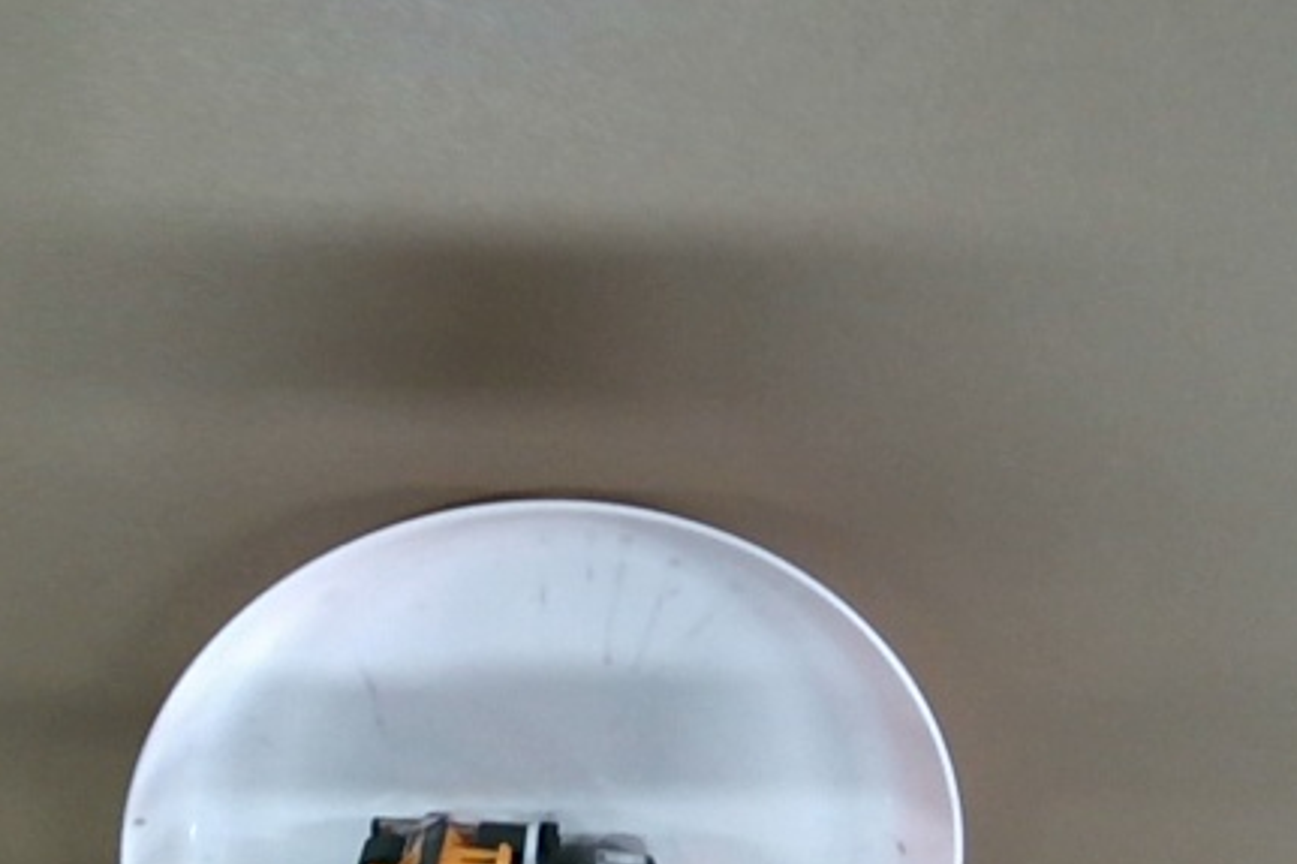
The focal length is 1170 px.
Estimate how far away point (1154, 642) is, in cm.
26.4
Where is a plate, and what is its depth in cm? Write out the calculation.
Location: (591, 666)
Endpoints: (121, 856), (961, 856)
Span in pixels = 961 - 121 = 840 px
Physical span ≈ 18.5 cm
Distance = focal length · physical span / span in pixels = 1170 · 18.5 / 840 = 25.8 cm
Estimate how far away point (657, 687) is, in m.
0.260
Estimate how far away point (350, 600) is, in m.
0.245
